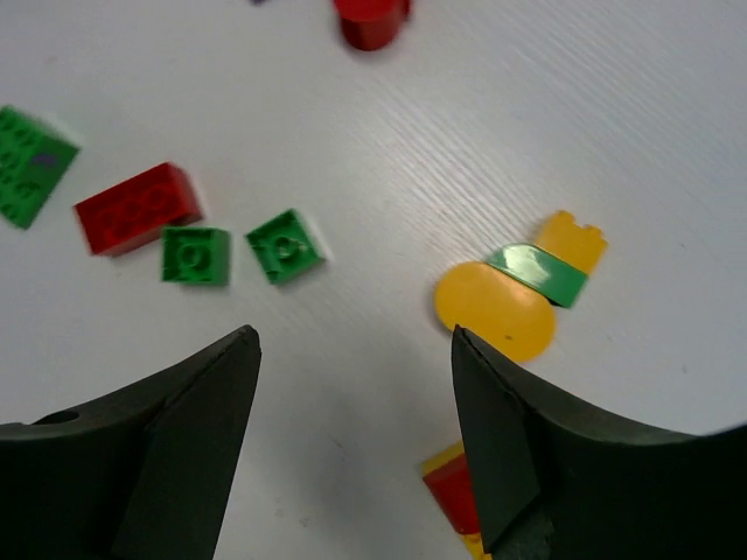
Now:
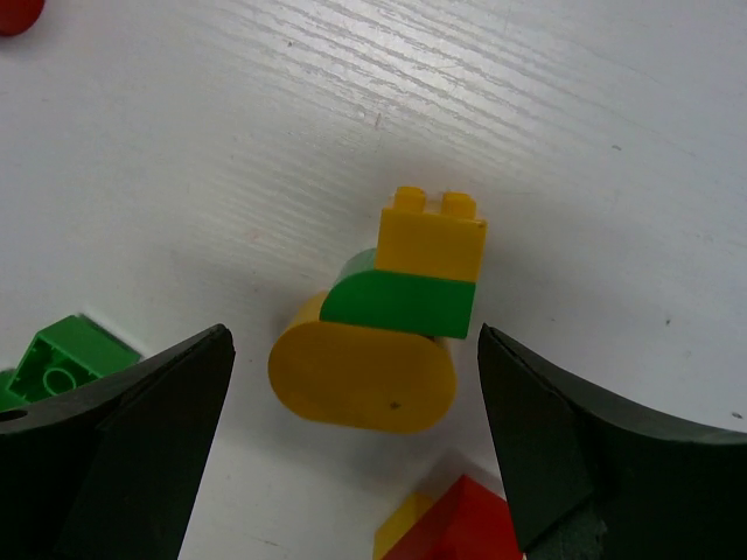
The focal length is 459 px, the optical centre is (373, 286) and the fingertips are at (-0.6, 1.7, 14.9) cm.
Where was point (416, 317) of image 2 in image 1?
[544, 283]
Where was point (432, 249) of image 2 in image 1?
[570, 245]
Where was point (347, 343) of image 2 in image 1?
[495, 284]
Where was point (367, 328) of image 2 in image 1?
[512, 279]
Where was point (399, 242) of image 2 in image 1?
[552, 234]
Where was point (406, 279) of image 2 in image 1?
[548, 257]
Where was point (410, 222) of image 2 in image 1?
[562, 226]
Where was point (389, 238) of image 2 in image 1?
[547, 230]
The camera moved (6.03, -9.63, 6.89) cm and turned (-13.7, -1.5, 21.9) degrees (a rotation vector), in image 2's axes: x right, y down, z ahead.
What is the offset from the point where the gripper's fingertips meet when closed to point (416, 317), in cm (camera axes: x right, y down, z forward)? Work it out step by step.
In image 1: (544, 283)
Lens distortion: small
With the camera's turn undone = (544, 283) rotated by (13.7, 1.5, -21.9) degrees = (530, 102)
Disparity in y = 102 - 317 = -215 px
Pixels from centre = 102 - 286 = -184 px
Depth = (focal length * move down - pixels from centre * move ahead) / disparity = (459 * (-9.63) - (-184) * 6.89) / (-215) = (-4420.17 - (-1267.76)) / (-215) = -3152.41 / (-215) = 14.7 cm
Right of the camera = (x - centre x) * depth / focal length = (416 - 373) * 14.7 / 459 = 1.4 cm
Down from the camera = (y - centre y) * depth / focal length = (317 - 286) * 14.7 / 459 = 1.0 cm
Offset = (right, down, depth) - fingertips = (1.4, 1.0, 14.7) - (-0.6, 1.7, 14.9) = (2.0, -0.7, -0.2) cm
Between the fingers? yes
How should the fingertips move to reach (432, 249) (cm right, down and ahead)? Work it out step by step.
In image 1: (570, 245)
Lens distortion: small
With the camera's turn undone = (570, 245) rotated by (13.7, 1.5, -21.9) degrees = (545, 50)
Disparity in y = 50 - 249 = -199 px
Pixels from centre = 50 - 286 = -236 px
Depth = (focal length * move down - pixels from centre * move ahead) / disparity = (459 * (-9.63) - (-236) * 6.89) / (-199) = (-4420.17 - (-1626.04)) / (-199) = -2794.13 / (-199) = 14.0 cm
Right of the camera = (x - centre x) * depth / focal length = (432 - 373) * 14.0 / 459 = 1.8 cm
Down from the camera = (y - centre y) * depth / focal length = (249 - 286) * 14.0 / 459 = -1.1 cm
Offset = (right, down, depth) - fingertips = (1.8, -1.1, 14.0) - (-0.6, 1.7, 14.9) = (2.4, -2.8, -0.9) cm
Between the fingers? no
